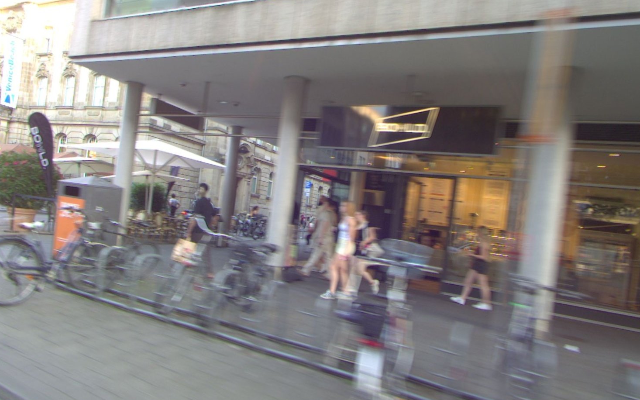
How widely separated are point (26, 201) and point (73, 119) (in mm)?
28910

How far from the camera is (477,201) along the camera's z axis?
594 inches

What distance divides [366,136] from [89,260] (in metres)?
4.70

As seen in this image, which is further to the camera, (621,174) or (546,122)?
(621,174)

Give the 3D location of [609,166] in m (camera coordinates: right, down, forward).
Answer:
(7.07, -0.78, 11.10)

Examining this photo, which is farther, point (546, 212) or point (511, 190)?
point (511, 190)

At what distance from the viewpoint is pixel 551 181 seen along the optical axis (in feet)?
20.9

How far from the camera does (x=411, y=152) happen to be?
280 inches

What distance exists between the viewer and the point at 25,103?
38278mm

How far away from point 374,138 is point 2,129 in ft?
141

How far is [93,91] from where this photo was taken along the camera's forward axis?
35263 millimetres

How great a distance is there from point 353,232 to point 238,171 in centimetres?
755

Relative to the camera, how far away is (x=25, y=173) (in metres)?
10.9

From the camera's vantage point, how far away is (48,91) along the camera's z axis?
3743 centimetres

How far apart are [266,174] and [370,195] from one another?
103 feet

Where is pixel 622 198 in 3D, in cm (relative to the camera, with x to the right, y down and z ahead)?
(809, -1, 1216)

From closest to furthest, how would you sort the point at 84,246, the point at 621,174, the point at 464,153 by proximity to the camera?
the point at 84,246 → the point at 464,153 → the point at 621,174

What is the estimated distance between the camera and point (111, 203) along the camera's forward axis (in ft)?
23.4

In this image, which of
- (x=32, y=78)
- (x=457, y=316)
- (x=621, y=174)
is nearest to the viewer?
(x=457, y=316)

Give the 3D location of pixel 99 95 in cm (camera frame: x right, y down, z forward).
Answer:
(-1832, -836, 3498)

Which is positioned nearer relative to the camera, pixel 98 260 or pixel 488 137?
pixel 98 260

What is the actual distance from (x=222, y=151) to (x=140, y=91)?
28.6m

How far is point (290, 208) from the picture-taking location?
26.7 ft
